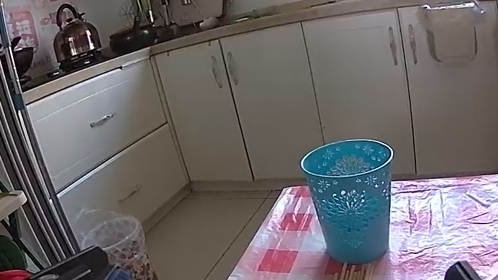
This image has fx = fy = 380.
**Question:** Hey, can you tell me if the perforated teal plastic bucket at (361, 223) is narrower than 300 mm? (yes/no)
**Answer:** Yes.

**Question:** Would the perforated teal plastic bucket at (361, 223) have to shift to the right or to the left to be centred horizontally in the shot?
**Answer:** Left.

